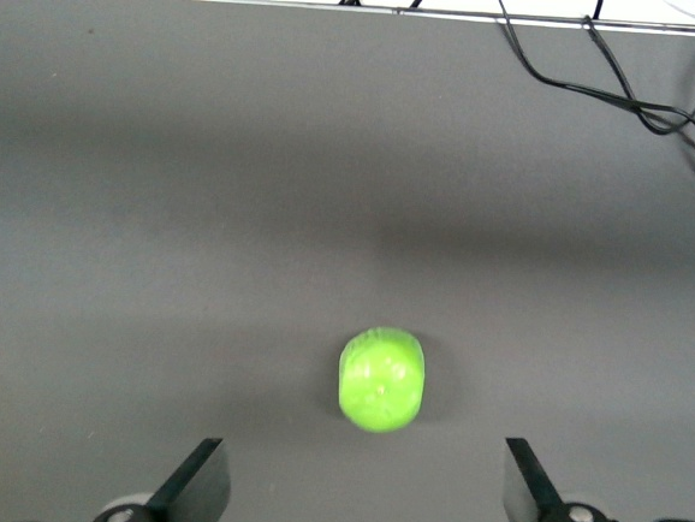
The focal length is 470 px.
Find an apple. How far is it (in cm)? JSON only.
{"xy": [380, 380], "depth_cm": 32.3}
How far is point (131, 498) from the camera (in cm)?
39.8
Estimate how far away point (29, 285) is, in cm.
39.7
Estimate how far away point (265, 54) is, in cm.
38.5
